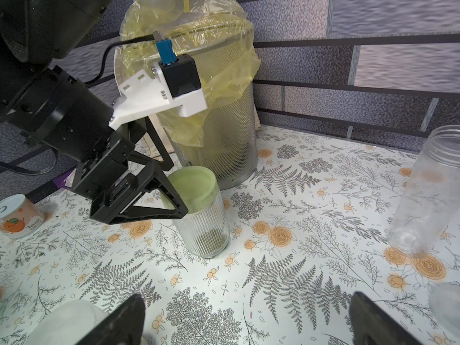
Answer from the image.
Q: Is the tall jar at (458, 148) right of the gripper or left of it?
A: Compared with the jaws, the tall jar at (458, 148) is off to the right.
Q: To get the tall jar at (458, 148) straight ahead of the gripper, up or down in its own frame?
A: In the gripper's own frame, pointing straight at the tall jar at (458, 148) requires the gripper to move up.
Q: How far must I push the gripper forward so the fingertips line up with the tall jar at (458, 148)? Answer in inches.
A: Along where the gripper points, the separation between its tips and the tall jar at (458, 148) is 6.0 in.
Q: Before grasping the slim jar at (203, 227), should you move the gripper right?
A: no
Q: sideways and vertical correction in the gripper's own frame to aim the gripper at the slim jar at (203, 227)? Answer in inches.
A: To center the slim jar at (203, 227) on the tool axis, the gripper moves 2.4 in to the left and 3.9 in down.
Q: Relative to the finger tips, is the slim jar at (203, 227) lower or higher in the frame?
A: In the frame, the slim jar at (203, 227) appears higher than the finger tips.
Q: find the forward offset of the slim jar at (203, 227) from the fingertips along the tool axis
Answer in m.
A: The along-axis distance from the fingertips to the slim jar at (203, 227) works out to 0.184 m.
